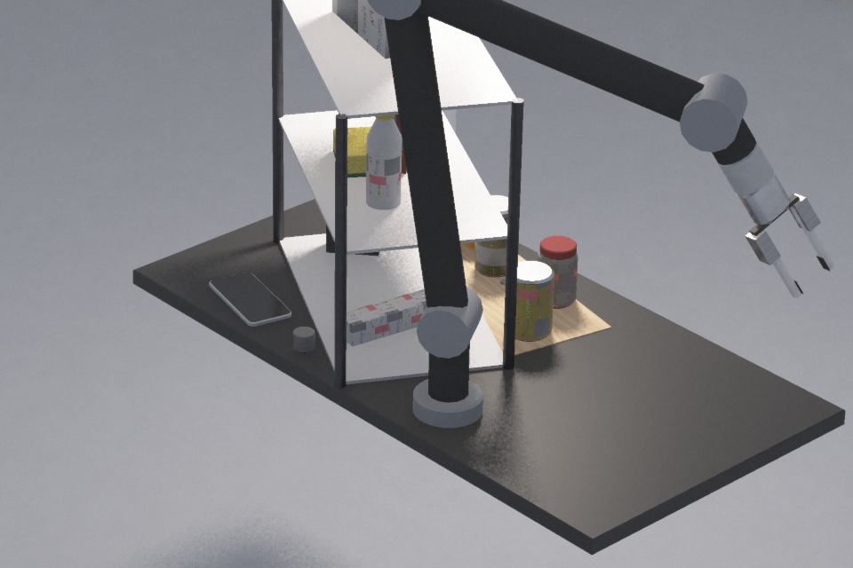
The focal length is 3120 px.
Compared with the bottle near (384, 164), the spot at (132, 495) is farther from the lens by 1.14 m.
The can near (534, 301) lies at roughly 4.90 m from the camera.
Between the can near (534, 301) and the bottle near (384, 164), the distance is 0.34 m.
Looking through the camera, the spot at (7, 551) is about 5.74 m away.
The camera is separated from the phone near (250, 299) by 5.03 m.
